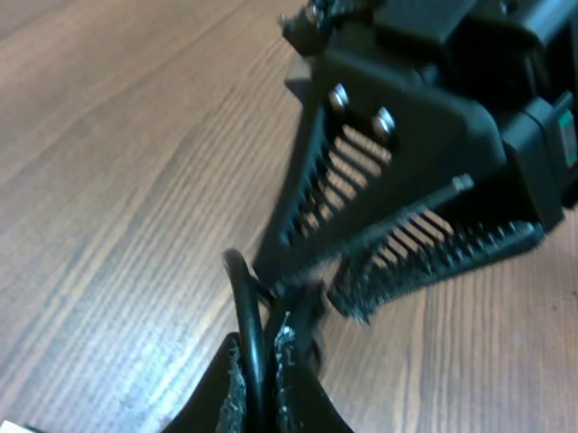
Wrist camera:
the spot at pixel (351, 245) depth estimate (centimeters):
11.4
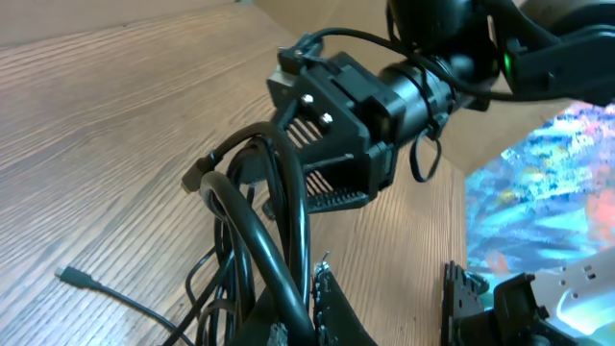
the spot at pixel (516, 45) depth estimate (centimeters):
19.3
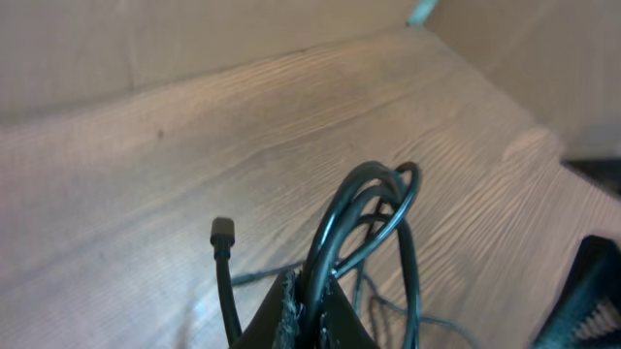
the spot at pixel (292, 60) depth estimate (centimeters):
54.4
